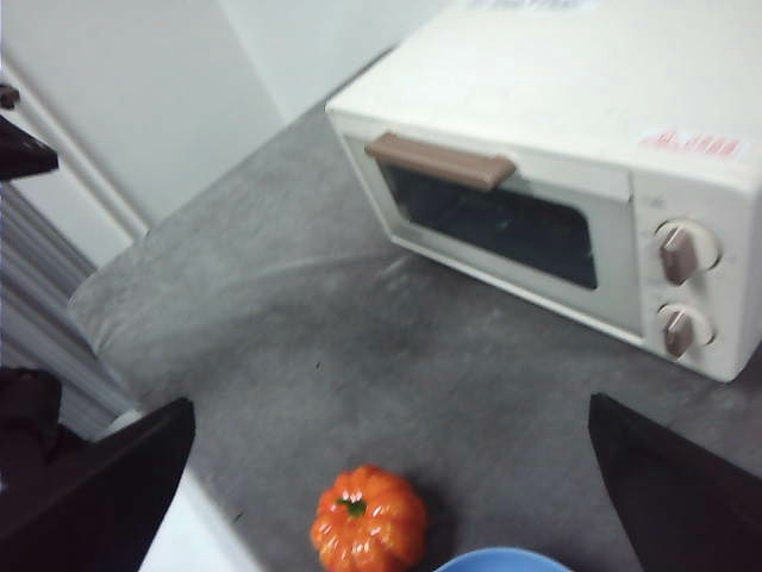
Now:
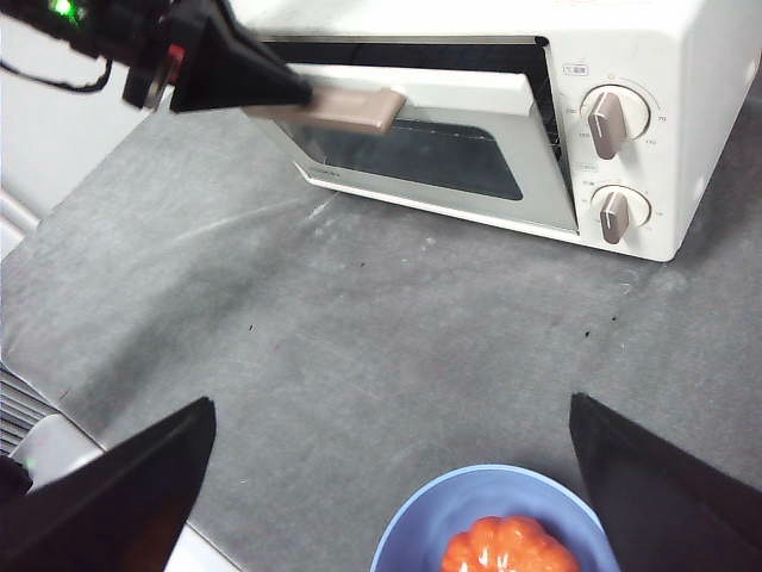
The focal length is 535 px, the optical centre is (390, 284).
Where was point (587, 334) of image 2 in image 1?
hidden
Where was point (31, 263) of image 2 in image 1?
[135, 269]
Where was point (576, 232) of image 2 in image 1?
[641, 337]
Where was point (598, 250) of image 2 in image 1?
[659, 358]
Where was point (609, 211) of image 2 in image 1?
[672, 327]
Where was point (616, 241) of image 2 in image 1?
[678, 353]
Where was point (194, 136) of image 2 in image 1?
[294, 175]
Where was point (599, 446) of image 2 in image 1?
on the gripper
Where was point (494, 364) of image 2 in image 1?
[541, 448]
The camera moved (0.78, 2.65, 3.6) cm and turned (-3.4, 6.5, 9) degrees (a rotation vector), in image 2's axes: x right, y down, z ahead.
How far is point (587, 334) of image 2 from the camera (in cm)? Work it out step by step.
Match in image 1: hidden, so can't triangulate
Depth ≈ 38.5 cm
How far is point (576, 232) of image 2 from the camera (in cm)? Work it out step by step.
Match in image 1: (641, 337)
Lens distortion: small
Corrected for the turn = (641, 337) rotated by (3.4, -6.5, -9) degrees = (573, 270)
Parallax in y = 270 - 232 = 38 px
Pixels from centre = 270 - 284 = -14 px
Depth = (focal length × move down - pixels from centre × move ahead) / parallax = (535 × 2.65 - (-14) × 3.6) / 38 = (1417.75 - (-50.4)) / 38 = 1468.15 / 38 = 38.6 cm
